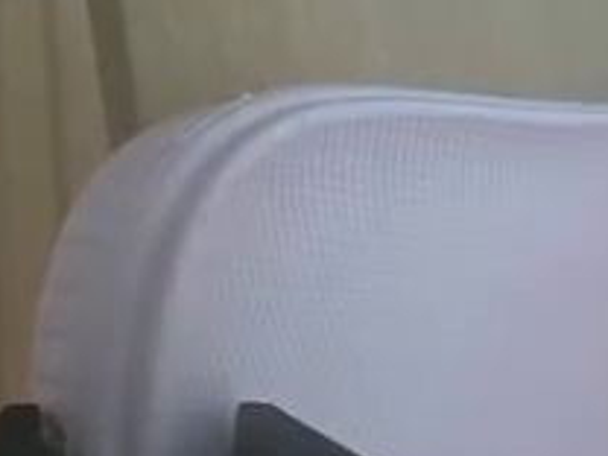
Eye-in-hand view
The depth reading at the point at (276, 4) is 151 millimetres.
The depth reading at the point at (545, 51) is 181 millimetres.
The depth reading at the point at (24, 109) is 273 millimetres.
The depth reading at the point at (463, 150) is 129 millimetres.
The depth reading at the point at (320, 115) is 116 millimetres.
